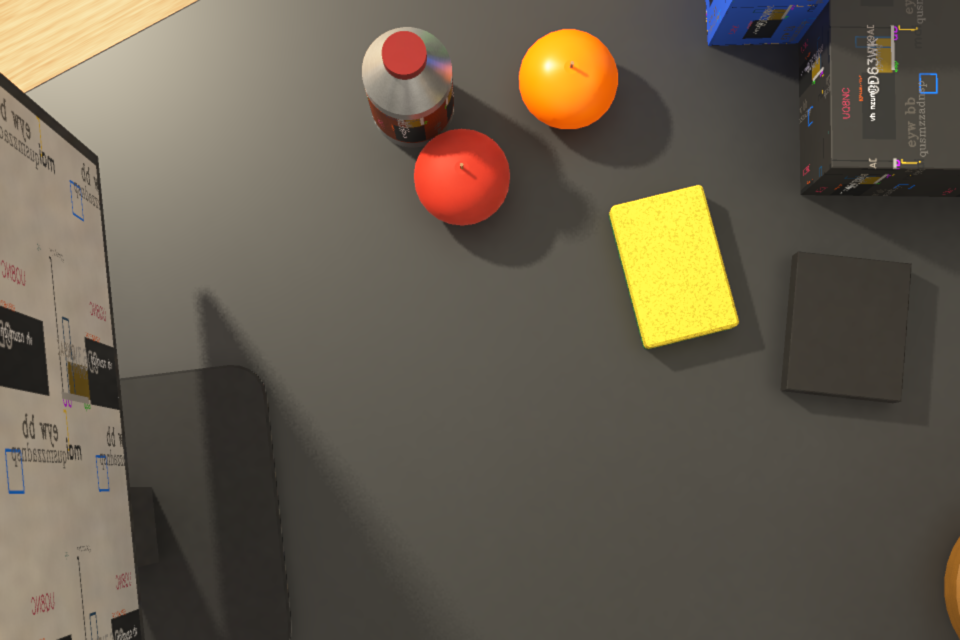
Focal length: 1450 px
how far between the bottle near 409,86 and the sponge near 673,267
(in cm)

24.0

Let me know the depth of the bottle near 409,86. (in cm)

98.9

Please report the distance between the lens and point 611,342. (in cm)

109.1

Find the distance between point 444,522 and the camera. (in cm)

107.6

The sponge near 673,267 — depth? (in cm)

107.3

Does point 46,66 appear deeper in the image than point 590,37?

Yep.

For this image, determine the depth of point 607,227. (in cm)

110.1

